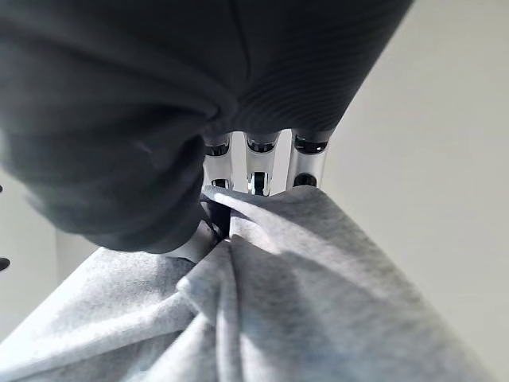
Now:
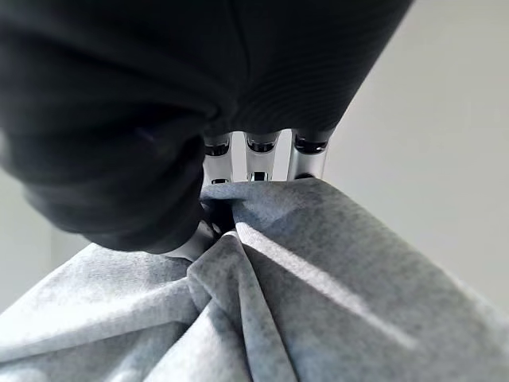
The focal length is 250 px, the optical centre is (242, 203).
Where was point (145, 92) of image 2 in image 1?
on the gripper
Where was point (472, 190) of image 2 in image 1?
[416, 220]
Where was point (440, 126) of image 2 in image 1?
[388, 166]
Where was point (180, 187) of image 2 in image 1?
on the gripper
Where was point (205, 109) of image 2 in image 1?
on the gripper
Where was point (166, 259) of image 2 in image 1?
moved
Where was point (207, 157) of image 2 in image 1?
on the gripper
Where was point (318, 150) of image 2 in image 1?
on the gripper
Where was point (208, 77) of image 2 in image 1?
on the gripper
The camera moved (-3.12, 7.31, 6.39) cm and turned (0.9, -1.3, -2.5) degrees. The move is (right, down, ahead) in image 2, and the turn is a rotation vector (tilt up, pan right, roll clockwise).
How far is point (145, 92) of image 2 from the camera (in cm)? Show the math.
Same point in image 1: it moves with the camera, so can't triangulate
Depth by eye ≈ 5.3 cm
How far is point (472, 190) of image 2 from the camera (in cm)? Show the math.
Same point in image 1: (416, 220)
Lens distortion: small
With the camera's turn undone = (416, 220) rotated by (-0.9, 1.3, 2.5) degrees = (424, 232)
Parallax in x = 424 - 472 = -48 px
Pixels from centre = 424 - 242 = 182 px
Depth = (focal length * move right - pixels from centre * move ahead) / parallax = (250 * (-3.12) - 182 * 6.39) / (-48) = (-780 - 1162.98) / (-48) = -1942.98 / (-48) = 40.5 cm
